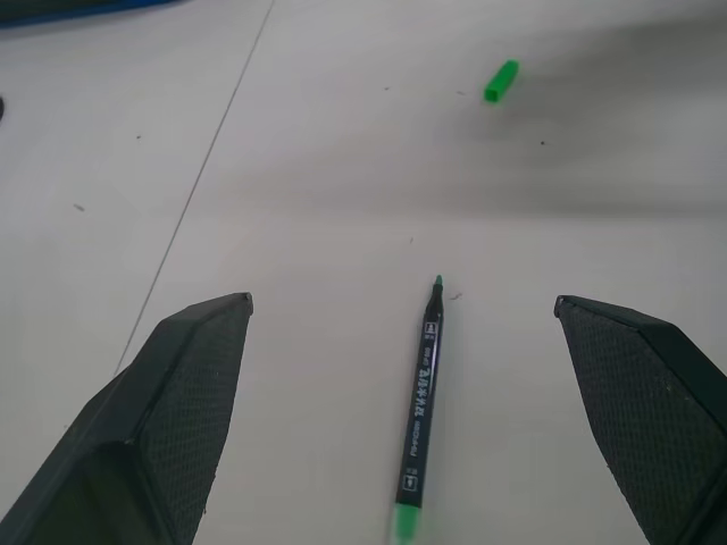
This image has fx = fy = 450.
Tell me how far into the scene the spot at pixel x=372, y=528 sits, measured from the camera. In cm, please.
17.9 cm

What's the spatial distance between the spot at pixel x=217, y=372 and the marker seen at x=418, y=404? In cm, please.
12.5 cm

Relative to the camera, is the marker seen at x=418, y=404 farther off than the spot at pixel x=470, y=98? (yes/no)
no

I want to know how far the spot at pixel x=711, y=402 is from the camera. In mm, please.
61 mm

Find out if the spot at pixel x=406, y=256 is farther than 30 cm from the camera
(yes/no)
no

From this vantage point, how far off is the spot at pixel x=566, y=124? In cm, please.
25.8 cm

